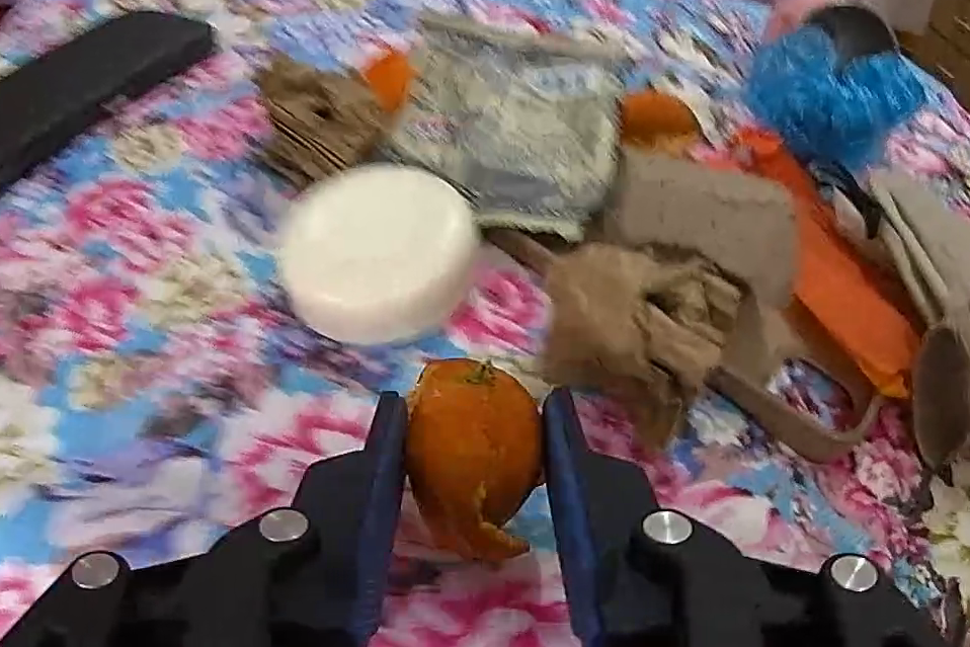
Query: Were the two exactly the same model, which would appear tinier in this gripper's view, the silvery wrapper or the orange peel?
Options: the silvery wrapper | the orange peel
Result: the silvery wrapper
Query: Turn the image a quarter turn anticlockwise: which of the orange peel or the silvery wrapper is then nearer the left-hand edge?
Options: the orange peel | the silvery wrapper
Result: the silvery wrapper
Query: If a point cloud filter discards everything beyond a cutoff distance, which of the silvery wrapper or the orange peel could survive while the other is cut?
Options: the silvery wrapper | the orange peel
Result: the orange peel
